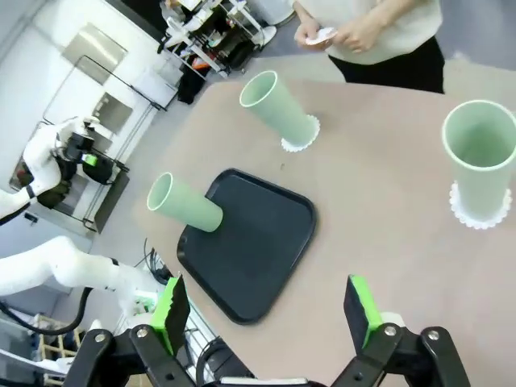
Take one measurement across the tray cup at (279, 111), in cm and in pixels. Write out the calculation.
Real size ≈ 7.1 cm
Edge pixels: (267, 124), (294, 98)
Size in the image = √((294 - 267)² + (124 - 98)²) = 37 px
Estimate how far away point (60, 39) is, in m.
2.730
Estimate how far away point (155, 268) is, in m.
0.955
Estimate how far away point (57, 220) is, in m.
3.338
